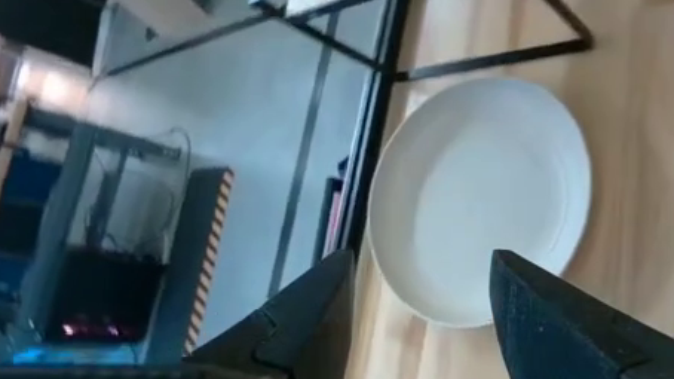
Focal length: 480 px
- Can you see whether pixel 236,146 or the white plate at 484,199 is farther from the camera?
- pixel 236,146
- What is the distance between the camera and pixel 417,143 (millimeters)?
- approximately 434 mm
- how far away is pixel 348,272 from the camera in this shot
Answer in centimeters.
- approximately 9.2 cm
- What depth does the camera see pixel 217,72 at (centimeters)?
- approximately 313.7 cm
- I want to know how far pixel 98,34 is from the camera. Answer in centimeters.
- approximately 459.6 cm
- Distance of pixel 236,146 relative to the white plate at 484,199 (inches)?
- approximately 94.9 in
